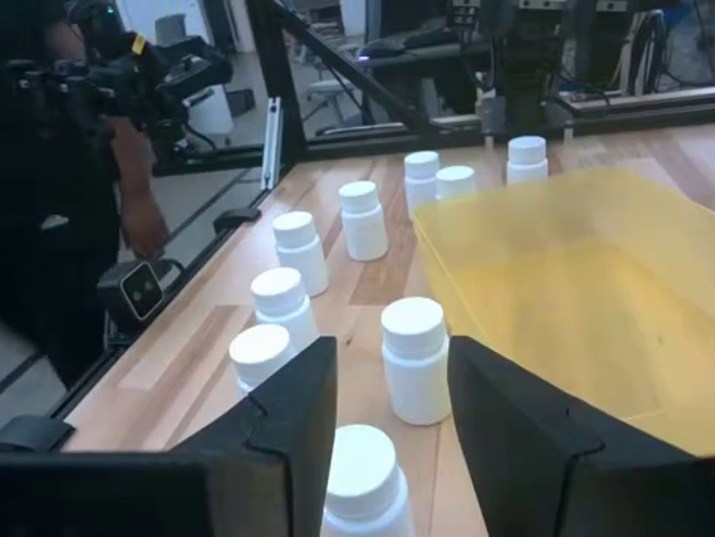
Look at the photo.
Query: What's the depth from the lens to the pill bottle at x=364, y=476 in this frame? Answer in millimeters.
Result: 189 mm.
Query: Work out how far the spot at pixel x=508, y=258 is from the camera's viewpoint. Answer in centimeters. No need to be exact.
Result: 44 cm.
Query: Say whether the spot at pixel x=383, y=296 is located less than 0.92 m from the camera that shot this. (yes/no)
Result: Yes.
